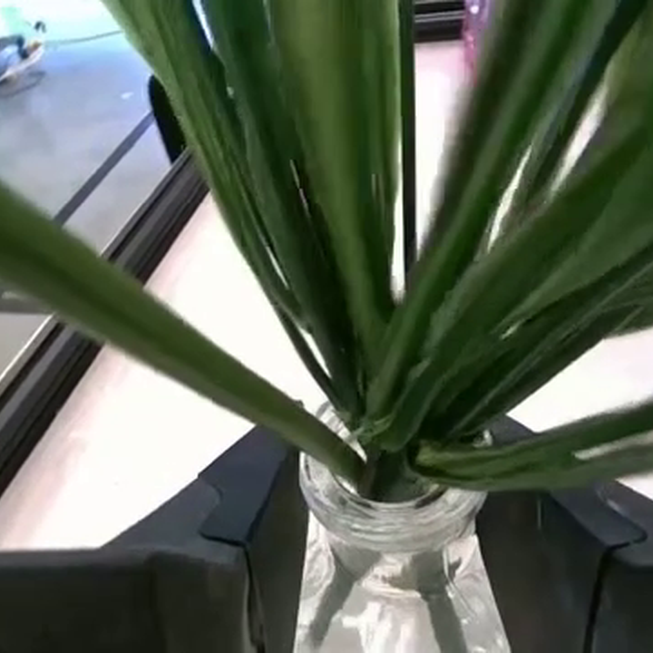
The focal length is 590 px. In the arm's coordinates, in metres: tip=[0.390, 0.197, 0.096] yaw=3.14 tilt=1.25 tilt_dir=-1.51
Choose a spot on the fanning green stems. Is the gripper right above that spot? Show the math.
Fanning green stems: pixel (347, 216)
Going straight down, the gripper lands at: (422, 601)
Error right in the image ≈ 0.002 m
Error up in the image ≈ -0.012 m, ignoring height (the point only appears above the landing spot because of the viewpoint)
Image right, in the arm's axes = (cos(yaw), sin(yaw)) = (cos(3.14), sin(3.14)) = (-1.000, 0.002)
Image up, in the arm's axes = (-sin(yaw), cos(yaw)) = (-0.002, -1.000)
Move = error right × image right + error up × image up = 0.002 × (-1.000, 0.002) + (-0.012) × (-0.002, -1.000) = (-0.002, 0.012) m
New position = tip + move = (0.390, 0.197) + (-0.002, 0.012) = (0.388, 0.209) m
Length of the move = √((-0.002)² + 0.012²) = 0.012 m
Lined up (within 0.02 m)? 0.012 < 0.02, so yes
